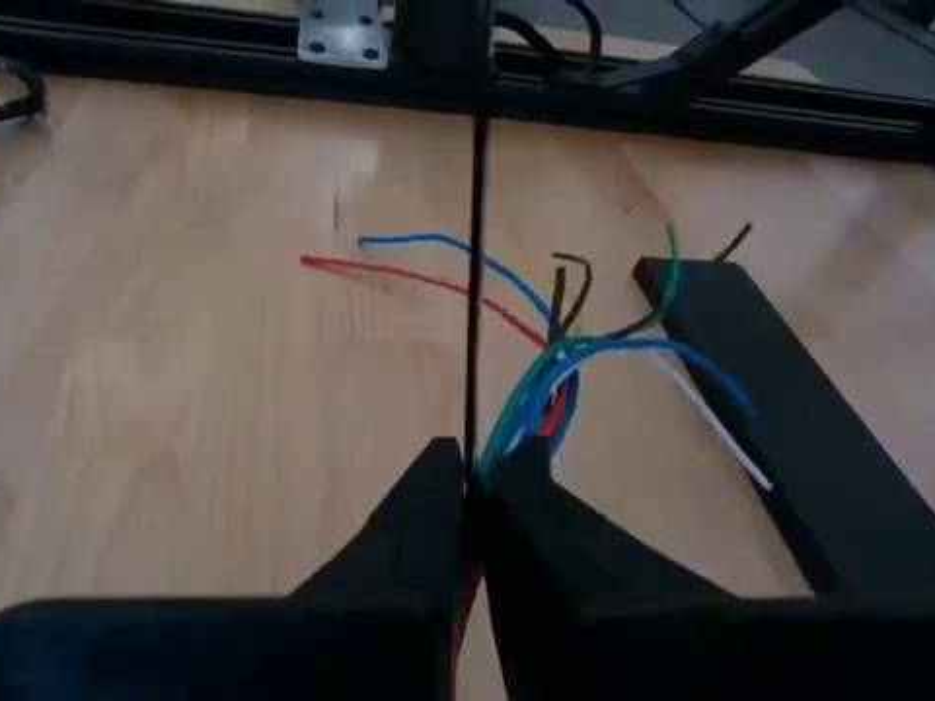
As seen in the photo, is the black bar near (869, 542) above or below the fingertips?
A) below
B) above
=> A) below
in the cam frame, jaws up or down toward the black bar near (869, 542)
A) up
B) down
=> B) down
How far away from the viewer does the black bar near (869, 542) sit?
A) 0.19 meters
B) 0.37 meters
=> A) 0.19 meters
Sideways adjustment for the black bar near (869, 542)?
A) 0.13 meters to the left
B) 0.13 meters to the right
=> B) 0.13 meters to the right
